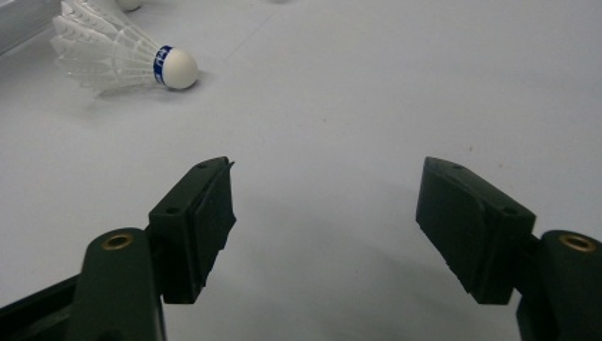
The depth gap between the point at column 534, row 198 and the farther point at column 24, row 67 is 15.4cm.
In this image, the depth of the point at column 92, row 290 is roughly 5.0cm.
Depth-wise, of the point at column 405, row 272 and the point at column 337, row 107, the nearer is the point at column 405, row 272.
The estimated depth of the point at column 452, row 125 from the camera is 15.5cm.
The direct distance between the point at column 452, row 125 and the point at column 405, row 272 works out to 8.2cm.
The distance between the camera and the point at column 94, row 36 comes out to 18.9cm.
